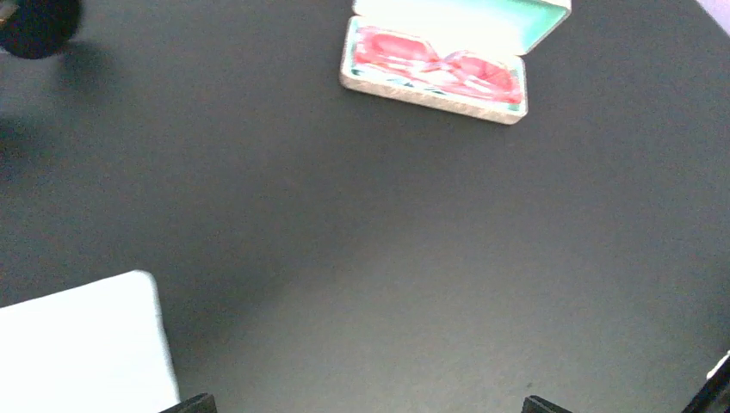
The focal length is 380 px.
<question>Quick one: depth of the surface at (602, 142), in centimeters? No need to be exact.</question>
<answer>around 35 centimeters</answer>
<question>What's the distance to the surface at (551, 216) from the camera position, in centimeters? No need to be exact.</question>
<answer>around 31 centimeters</answer>
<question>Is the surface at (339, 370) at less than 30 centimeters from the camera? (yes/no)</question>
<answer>yes</answer>
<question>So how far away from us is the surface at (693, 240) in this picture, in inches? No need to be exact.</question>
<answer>around 13 inches</answer>
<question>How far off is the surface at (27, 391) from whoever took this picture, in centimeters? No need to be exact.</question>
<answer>around 20 centimeters</answer>
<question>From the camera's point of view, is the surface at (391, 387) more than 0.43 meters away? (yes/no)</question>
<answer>no</answer>
